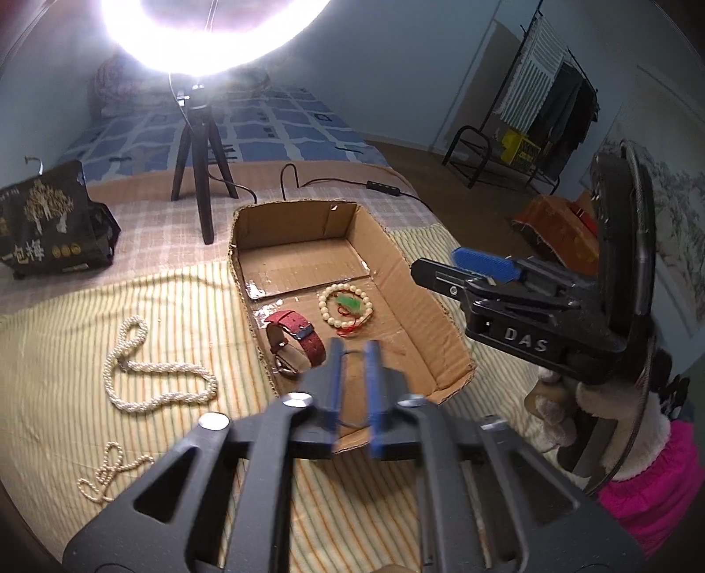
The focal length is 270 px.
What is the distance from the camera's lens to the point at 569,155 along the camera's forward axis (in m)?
1.74

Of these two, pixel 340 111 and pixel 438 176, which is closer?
pixel 340 111

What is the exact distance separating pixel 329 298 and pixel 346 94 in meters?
1.65

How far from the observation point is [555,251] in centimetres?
128.6

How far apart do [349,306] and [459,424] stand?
242 mm

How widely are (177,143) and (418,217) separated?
0.60 metres

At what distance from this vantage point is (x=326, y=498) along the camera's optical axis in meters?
0.17

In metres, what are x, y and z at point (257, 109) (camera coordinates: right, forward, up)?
(-0.341, 0.788, 0.603)

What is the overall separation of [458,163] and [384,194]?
1.82 meters

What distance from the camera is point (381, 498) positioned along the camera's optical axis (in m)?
0.18

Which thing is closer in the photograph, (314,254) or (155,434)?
(155,434)

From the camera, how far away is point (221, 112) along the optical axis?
2.324 feet

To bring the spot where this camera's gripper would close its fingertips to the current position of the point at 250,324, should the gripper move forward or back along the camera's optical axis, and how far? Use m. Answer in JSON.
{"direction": "forward", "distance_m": 0.066}

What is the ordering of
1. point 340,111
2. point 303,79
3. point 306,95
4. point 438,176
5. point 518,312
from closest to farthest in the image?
point 518,312 < point 306,95 < point 303,79 < point 340,111 < point 438,176

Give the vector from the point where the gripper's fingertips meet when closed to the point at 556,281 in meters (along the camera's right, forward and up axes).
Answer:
(0.145, 0.023, 0.033)

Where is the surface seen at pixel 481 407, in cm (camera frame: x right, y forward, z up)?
(15.2, 26.8, -15.2)

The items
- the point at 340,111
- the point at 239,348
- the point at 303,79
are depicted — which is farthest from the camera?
the point at 340,111

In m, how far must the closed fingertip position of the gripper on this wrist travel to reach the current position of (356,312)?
0.18

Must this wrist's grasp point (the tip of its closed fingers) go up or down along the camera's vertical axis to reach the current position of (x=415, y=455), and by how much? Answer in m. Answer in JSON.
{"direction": "down", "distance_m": 0.017}

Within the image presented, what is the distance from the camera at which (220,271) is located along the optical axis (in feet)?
0.96

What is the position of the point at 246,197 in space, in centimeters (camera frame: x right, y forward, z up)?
(-17.4, 41.0, 13.3)

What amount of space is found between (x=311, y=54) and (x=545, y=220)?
167.8cm

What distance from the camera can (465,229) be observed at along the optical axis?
4.233 ft

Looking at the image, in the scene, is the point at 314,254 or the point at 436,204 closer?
the point at 314,254

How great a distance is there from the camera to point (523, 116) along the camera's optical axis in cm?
147.7

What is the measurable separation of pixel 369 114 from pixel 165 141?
4.881 feet

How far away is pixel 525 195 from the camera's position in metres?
2.22
